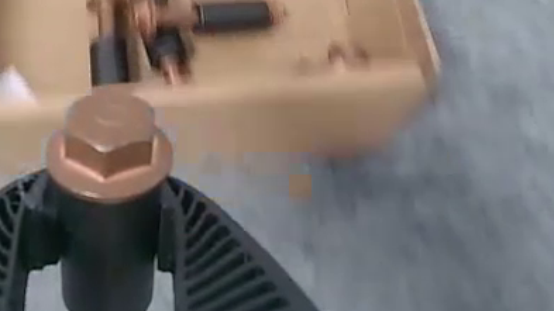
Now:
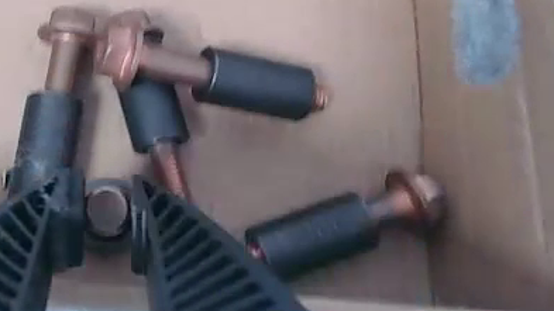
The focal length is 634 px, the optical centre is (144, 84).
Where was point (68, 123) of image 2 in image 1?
[114, 51]
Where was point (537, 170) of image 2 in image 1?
[396, 7]
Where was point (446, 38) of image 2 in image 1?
out of view
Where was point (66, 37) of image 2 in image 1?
[105, 4]
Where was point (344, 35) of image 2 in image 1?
out of view
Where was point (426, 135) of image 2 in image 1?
[353, 26]
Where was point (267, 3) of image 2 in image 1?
out of view
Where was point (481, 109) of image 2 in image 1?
out of view
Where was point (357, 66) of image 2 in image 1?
out of view
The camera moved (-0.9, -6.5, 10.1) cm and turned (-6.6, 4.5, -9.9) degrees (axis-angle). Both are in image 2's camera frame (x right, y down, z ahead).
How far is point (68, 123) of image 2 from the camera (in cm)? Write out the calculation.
In image 1: (114, 51)
Lens distortion: small
With the camera's turn undone = (114, 51) rotated by (6.6, -4.5, 9.9) degrees = (76, -32)
Shift in y = -32 - 123 = -155 px
Pixels from centre = -32 - 84 = -116 px
Depth = (focal length * move down - pixels from centre * move ahead) / shift = (634 * (-6.5) - (-116) * 10.1) / (-155) = (-4121 - (-1171.6)) / (-155) = -2949.4 / (-155) = 19.0 cm
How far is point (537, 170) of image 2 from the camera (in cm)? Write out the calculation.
In image 1: (396, 7)
Lens distortion: small
With the camera's turn undone = (396, 7) rotated by (6.6, -4.5, 9.9) degrees = (359, -25)
Shift in y = -25 - 170 = -195 px
Pixels from centre = -25 - 84 = -109 px
Depth = (focal length * move down - pixels from centre * move ahead) / shift = (634 * (-6.5) - (-109) * 10.1) / (-195) = (-4121 - (-1100.9)) / (-195) = -3020.1 / (-195) = 15.5 cm
